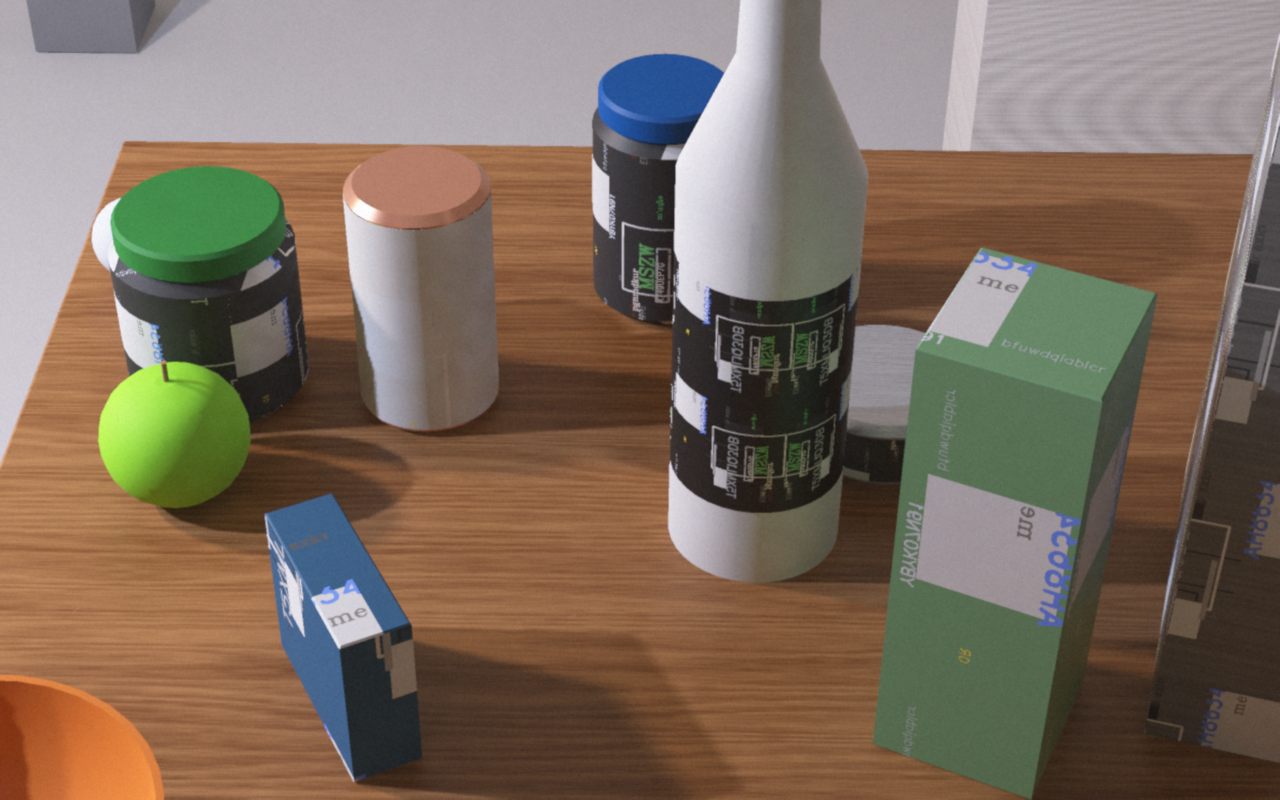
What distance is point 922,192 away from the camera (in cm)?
118.0

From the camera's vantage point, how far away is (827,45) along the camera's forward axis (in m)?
2.929

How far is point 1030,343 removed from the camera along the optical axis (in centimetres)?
73.7

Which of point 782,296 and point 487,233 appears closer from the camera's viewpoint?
point 782,296

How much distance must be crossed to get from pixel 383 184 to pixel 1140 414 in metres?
0.376

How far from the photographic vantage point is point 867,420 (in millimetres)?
965

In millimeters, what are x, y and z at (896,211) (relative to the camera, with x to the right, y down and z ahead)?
(139, -103, 1165)

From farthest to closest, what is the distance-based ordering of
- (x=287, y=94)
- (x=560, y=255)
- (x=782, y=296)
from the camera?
1. (x=287, y=94)
2. (x=560, y=255)
3. (x=782, y=296)

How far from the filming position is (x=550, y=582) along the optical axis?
931 millimetres

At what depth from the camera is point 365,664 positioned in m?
0.804

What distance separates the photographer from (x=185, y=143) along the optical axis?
3.985 ft

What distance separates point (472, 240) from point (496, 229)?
0.195 metres

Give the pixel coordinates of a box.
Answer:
[345, 636]

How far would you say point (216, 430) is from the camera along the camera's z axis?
36.88 inches

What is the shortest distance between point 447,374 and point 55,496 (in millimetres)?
186

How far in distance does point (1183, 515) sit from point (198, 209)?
45.8 cm

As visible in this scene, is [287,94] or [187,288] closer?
[187,288]

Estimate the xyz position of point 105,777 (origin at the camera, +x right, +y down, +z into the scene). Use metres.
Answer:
(-0.200, 0.141, 0.800)
